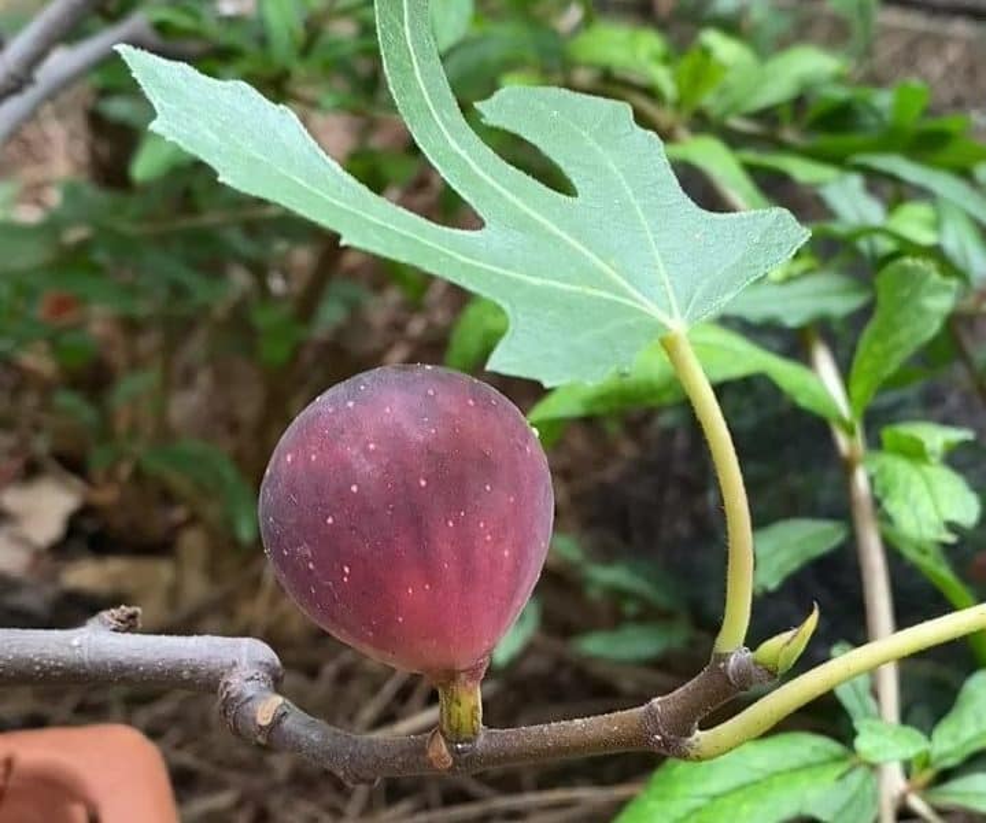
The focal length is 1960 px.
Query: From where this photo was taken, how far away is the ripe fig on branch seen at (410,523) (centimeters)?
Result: 29.6 centimeters
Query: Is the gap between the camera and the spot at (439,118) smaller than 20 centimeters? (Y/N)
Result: N
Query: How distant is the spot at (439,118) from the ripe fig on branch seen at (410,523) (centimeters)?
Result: 7.0 centimeters
